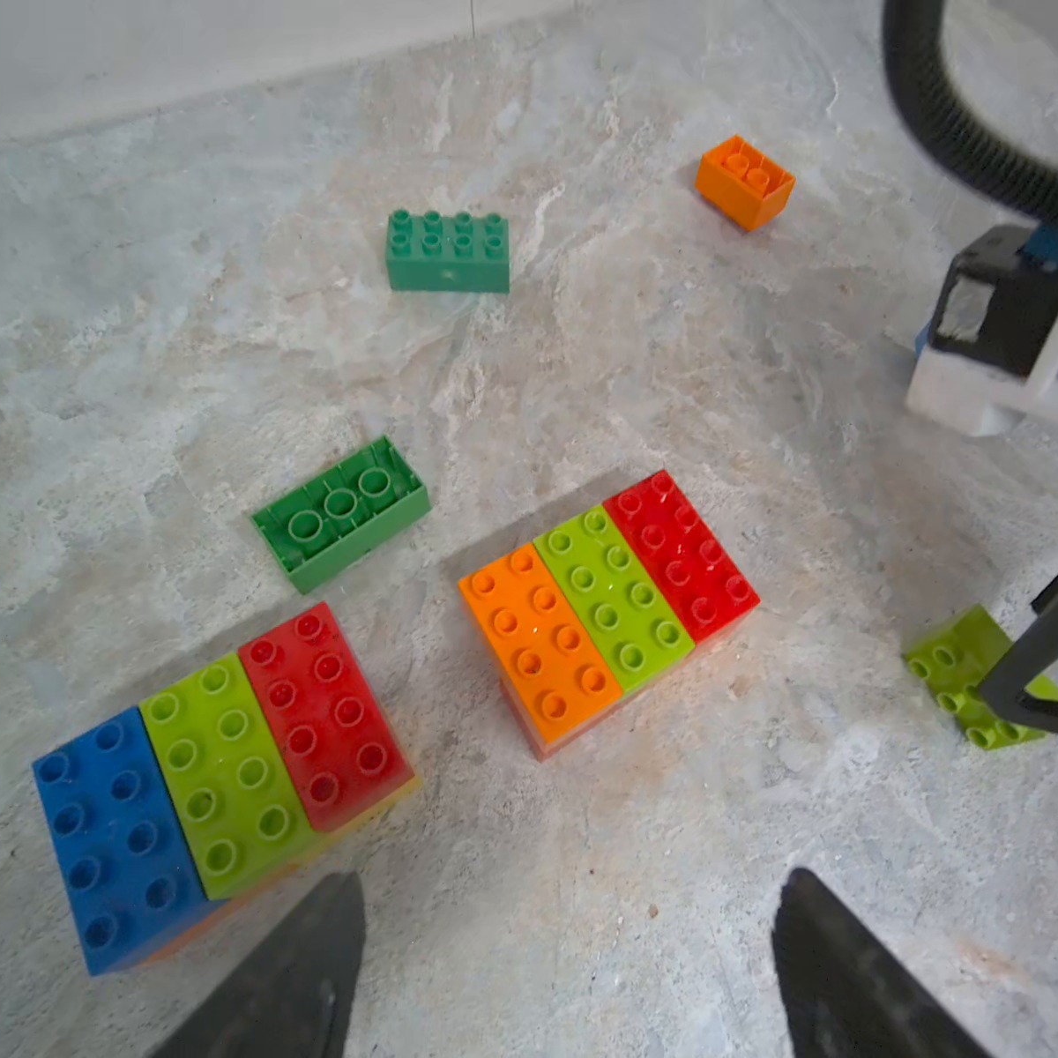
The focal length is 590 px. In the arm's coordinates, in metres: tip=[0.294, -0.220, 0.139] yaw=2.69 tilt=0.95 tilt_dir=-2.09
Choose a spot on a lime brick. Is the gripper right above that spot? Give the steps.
Lime brick: pixel (631, 622)
Spot straight below the gripper: (539, 886)
Gap right in the image: about 0.029 m
Gap up in the image: about 0.077 m
Image right, in the arm's axes = (cos(yaw), sin(yaw)) = (cos(2.69), sin(2.69)) = (-0.900, 0.436)
Image up, in the arm's axes = (-sin(yaw), cos(yaw)) = (-0.436, -0.900)
Move = gap right * image right + gap up * image up = 0.029 * (-0.900, 0.436) + 0.077 * (-0.436, -0.900) = (-0.060, -0.057) m
Target = tip + move = (0.294, -0.220) + (-0.060, -0.057) = (0.234, -0.277) m
Length of the move = sqrt((-0.060)^2 + (-0.057)^2) = 0.083 m
Lined up (within 0.02 m)? 0.083 >= 0.02, so no
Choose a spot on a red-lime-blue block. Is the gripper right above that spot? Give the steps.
Red-lime-blue block: pixel (126, 861)
Spot straight below the gripper: (539, 886)
Gap right in the image: about -0.121 m
Gap up in the image: about 0.006 m
Image right, in the arm's axes = (cos(yaw), sin(yaw)) = (cos(2.69), sin(2.69)) = (-0.900, 0.436)
Image up, in the arm's axes = (-sin(yaw), cos(yaw)) = (-0.436, -0.900)
Move = gap right * image right + gap up * image up = -0.121 * (-0.900, 0.436) + 0.006 * (-0.436, -0.900) = (0.106, -0.058) m
Target = tip + move = (0.294, -0.220) + (0.106, -0.058) = (0.400, -0.278) m
Length of the move = sqrt(0.106^2 + (-0.058)^2) = 0.121 m
Lined up (within 0.02 m)? 0.121 >= 0.02, so no
